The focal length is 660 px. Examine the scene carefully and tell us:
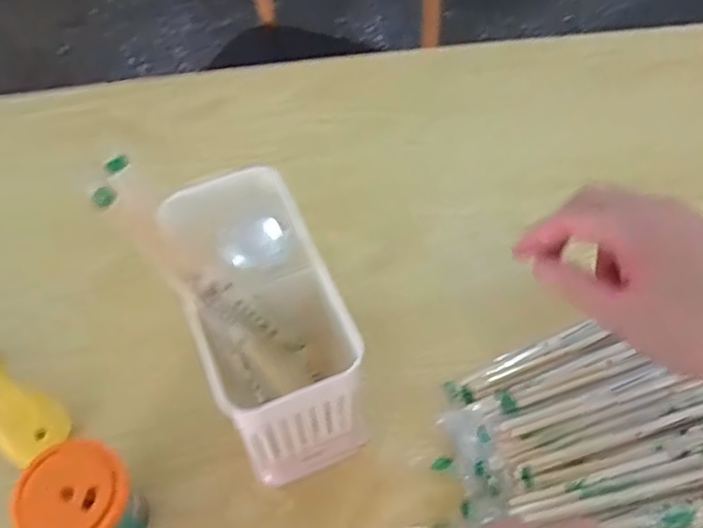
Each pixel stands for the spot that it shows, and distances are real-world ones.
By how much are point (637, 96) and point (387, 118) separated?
0.775ft

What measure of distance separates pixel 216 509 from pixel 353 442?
95 mm

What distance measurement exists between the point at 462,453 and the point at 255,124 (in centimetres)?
33.9

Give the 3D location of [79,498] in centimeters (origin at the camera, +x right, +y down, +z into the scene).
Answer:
(-14.5, 12.5, 35.1)

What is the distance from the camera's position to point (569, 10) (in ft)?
5.721

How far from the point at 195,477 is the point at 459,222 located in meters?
0.302

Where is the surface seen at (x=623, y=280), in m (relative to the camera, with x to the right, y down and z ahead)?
(0.141, 0.008, 0.343)

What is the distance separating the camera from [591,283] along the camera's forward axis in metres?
0.357

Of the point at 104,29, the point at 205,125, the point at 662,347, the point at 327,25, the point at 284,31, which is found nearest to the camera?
the point at 662,347

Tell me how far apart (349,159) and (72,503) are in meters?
0.363

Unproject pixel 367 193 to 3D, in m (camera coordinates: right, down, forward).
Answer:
(0.014, -0.063, 0.588)

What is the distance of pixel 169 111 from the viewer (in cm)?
56.9

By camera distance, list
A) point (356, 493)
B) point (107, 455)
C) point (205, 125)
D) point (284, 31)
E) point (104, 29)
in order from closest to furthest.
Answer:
point (107, 455) < point (356, 493) < point (205, 125) < point (284, 31) < point (104, 29)

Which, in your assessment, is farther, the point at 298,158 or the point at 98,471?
the point at 298,158

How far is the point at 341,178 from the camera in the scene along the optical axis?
59.1 centimetres

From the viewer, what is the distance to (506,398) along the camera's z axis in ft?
1.382

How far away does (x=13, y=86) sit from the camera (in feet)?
5.679

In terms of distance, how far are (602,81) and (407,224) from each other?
0.235 metres

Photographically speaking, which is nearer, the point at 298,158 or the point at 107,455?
the point at 107,455

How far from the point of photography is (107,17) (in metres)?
1.757

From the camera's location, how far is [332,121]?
60.3cm

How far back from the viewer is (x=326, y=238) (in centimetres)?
57.3

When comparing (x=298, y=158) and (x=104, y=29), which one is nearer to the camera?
(x=298, y=158)
